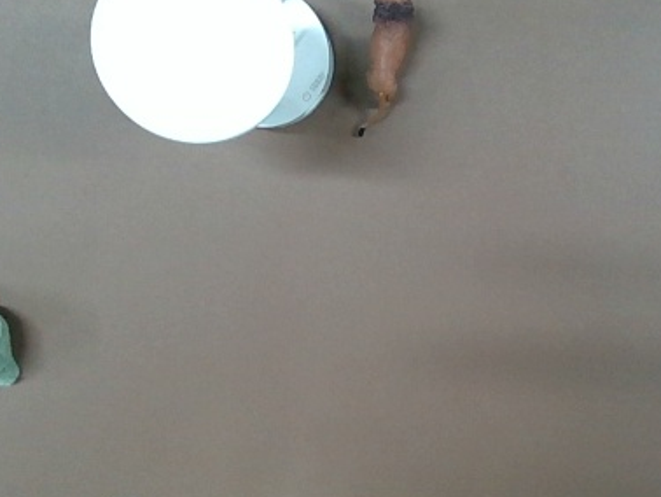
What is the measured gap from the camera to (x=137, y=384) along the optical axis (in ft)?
2.271

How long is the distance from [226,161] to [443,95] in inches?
8.23

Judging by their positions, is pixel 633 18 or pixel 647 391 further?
pixel 647 391

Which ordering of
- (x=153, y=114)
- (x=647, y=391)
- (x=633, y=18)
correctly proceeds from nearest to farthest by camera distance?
1. (x=153, y=114)
2. (x=633, y=18)
3. (x=647, y=391)

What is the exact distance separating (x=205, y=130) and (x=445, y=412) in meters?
0.393

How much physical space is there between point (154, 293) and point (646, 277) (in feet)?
1.561

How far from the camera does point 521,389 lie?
2.152ft

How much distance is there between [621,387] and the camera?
2.121 feet

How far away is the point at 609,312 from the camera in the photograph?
0.636 m

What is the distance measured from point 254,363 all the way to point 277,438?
0.273 ft

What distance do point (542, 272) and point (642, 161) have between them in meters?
0.136

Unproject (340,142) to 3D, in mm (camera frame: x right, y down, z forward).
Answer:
(10, -97, 635)

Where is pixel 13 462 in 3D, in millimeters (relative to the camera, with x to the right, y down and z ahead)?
(-331, 225, 721)

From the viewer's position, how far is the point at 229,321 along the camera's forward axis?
67.2 cm

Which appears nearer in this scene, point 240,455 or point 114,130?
point 114,130

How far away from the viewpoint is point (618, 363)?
25.31 inches

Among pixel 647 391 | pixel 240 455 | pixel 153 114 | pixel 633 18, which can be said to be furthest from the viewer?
pixel 240 455

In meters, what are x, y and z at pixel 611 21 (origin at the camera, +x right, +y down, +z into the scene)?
(0.250, -0.201, 0.595)

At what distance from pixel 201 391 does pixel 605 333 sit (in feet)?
1.330

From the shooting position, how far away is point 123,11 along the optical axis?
0.406m

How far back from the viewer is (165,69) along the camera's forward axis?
0.411 meters

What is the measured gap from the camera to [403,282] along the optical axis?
25.58 inches
